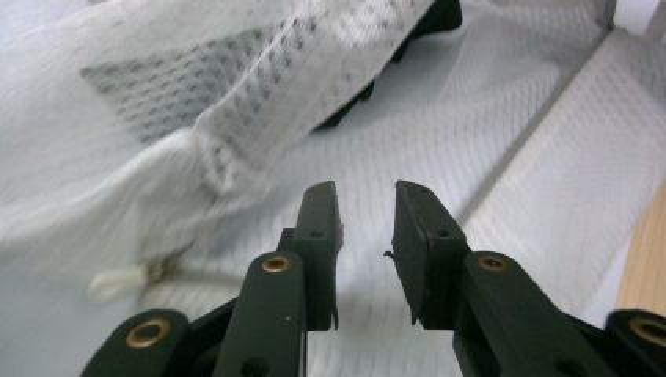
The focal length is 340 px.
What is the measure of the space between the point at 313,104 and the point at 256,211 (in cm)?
6.1

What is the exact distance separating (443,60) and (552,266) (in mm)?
147

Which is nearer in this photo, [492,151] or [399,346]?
[399,346]

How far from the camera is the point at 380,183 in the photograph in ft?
0.587

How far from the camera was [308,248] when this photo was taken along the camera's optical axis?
0.076m

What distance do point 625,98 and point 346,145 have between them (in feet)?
0.632

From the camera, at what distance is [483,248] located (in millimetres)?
161

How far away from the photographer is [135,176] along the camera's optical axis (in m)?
0.103

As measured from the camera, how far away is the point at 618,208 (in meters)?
0.182

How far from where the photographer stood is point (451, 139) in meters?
0.196

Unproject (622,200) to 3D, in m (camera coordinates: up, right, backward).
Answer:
(-0.006, 0.158, -0.184)

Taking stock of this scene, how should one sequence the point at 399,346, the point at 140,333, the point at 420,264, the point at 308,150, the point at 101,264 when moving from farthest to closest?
1. the point at 308,150
2. the point at 399,346
3. the point at 101,264
4. the point at 420,264
5. the point at 140,333

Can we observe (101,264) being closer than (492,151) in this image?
Yes

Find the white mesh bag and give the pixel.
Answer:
[259,118]

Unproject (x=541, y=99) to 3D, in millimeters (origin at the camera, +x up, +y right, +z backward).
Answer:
(58, 134, -218)

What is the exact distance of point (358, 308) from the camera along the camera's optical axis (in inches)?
5.71

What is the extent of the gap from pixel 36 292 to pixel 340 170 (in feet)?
0.456

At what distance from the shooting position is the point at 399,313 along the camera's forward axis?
0.475 ft
